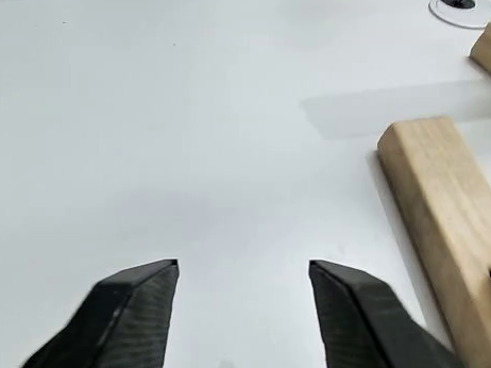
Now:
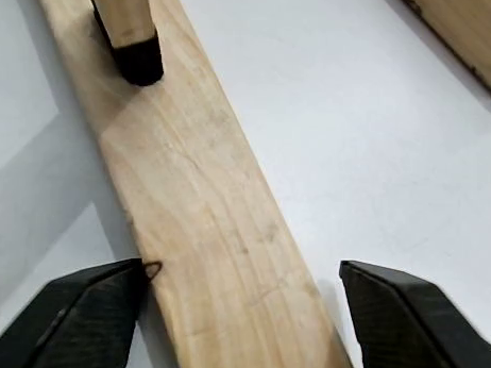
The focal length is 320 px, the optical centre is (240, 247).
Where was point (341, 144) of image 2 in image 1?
out of view
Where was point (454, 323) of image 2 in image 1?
on the gripper
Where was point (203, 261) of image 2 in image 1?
out of view
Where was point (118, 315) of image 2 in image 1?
on the gripper
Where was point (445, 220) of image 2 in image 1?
out of view
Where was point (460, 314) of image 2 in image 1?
on the gripper
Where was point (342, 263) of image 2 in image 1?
on the gripper
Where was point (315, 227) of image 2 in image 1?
out of view
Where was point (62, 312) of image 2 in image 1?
on the gripper
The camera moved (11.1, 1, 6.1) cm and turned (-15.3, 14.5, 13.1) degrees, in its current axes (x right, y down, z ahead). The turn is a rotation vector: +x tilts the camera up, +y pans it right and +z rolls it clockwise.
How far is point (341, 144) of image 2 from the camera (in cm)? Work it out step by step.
In image 1: out of view, so can't triangulate
Depth ≈ 12.1 cm
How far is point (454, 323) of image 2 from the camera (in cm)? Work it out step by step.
In image 1: it moves with the camera, so can't triangulate
Depth ≈ 6.0 cm
